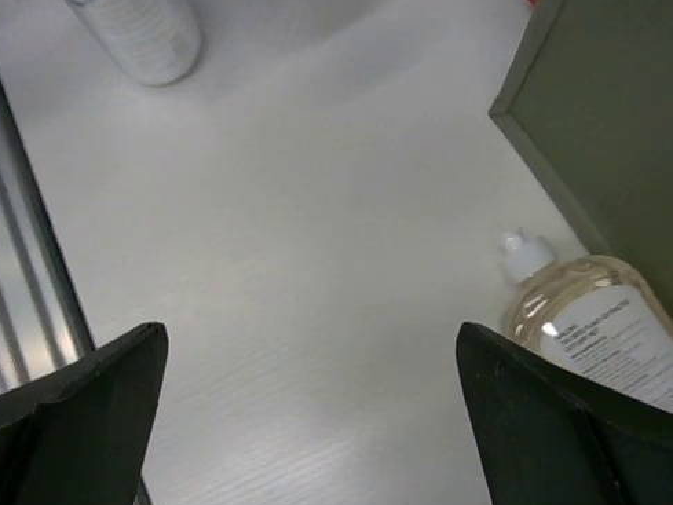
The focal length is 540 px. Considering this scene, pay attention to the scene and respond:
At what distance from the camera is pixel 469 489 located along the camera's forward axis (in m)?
0.34

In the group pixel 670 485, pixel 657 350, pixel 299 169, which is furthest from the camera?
pixel 299 169

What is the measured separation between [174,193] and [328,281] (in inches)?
5.45

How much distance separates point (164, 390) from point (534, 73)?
0.32 metres

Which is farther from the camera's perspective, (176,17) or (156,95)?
(156,95)

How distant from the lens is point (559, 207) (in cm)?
37.6

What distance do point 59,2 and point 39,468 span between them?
1.659 feet

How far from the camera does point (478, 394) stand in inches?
5.22

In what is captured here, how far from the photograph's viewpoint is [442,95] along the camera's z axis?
40.9 centimetres

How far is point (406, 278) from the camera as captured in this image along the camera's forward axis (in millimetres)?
375

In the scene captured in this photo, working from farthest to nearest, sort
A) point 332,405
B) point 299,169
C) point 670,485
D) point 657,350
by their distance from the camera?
point 299,169 → point 332,405 → point 657,350 → point 670,485

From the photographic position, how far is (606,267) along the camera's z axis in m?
0.32

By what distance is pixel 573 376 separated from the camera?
10.4cm

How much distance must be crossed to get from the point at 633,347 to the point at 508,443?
232 mm

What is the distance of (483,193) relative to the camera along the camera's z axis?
1.267ft

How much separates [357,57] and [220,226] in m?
0.17

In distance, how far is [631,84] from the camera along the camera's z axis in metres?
0.27

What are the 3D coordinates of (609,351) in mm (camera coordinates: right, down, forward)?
(152, 55, 304)

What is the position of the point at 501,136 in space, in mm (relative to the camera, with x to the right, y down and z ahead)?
(119, -83, 396)

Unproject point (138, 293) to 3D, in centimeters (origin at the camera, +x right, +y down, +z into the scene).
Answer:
(-14.6, 3.0, 39.0)

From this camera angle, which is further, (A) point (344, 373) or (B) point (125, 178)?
(B) point (125, 178)

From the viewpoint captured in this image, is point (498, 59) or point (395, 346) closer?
point (395, 346)

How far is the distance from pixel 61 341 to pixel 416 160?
29.3 centimetres
